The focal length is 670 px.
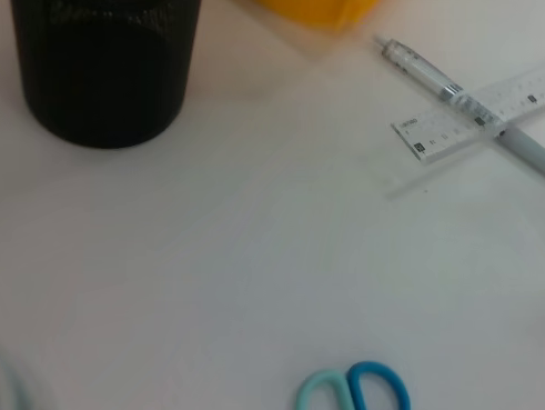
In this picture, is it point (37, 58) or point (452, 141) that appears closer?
point (37, 58)

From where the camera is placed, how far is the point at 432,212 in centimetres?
35.5

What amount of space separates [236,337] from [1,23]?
0.655ft

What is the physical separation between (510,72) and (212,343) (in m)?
0.255

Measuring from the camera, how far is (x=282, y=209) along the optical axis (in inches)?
13.22

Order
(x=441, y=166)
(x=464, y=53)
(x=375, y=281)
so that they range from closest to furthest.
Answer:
1. (x=375, y=281)
2. (x=441, y=166)
3. (x=464, y=53)

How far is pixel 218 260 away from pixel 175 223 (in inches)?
1.04

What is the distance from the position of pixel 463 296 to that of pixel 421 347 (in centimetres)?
3.7

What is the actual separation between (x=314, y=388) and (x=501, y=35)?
26.5cm

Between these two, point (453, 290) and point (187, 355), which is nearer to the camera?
point (187, 355)

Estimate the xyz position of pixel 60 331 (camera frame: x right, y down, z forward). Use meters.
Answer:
(-0.088, 0.052, 0.286)

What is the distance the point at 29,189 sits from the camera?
31.1 centimetres

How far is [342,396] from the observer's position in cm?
29.7

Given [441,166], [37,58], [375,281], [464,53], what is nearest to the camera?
[37,58]

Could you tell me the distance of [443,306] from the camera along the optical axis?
1.085 feet

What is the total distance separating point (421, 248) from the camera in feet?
1.125

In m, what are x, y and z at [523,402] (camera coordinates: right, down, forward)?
(0.117, 0.092, 0.317)

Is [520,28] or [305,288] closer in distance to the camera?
[305,288]

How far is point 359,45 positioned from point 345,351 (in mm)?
187

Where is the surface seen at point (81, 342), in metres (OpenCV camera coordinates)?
(-0.079, 0.057, 0.285)

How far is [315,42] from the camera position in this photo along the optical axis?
393 mm

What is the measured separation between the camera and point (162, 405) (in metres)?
0.281

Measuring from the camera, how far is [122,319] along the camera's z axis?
0.293 metres
